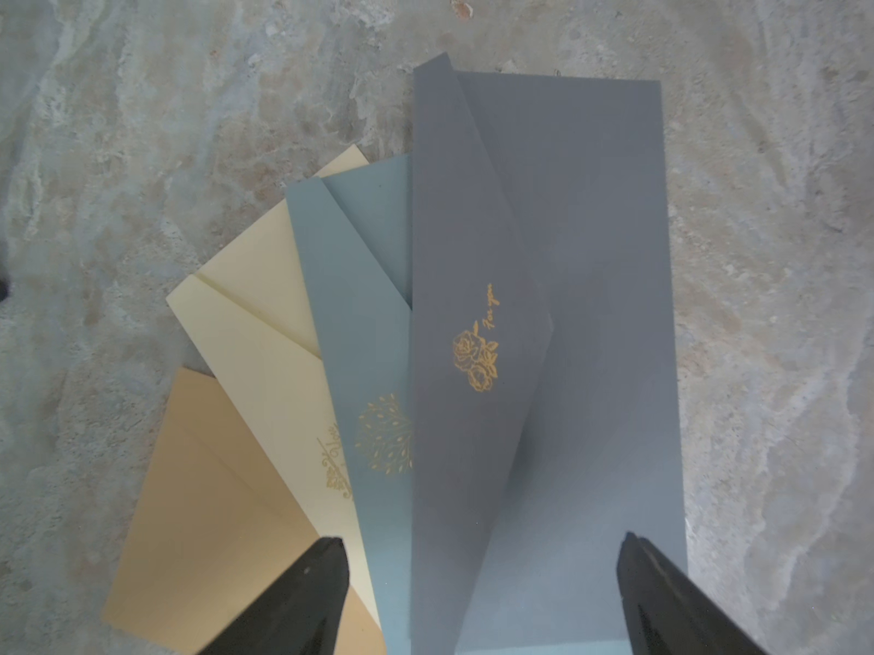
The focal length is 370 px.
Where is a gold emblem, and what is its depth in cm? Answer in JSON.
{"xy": [383, 438], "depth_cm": 15.1}
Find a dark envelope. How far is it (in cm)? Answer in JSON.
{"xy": [547, 148], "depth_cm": 15.7}
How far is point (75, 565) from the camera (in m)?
0.16
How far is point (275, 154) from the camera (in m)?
0.16
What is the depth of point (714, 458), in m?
0.15
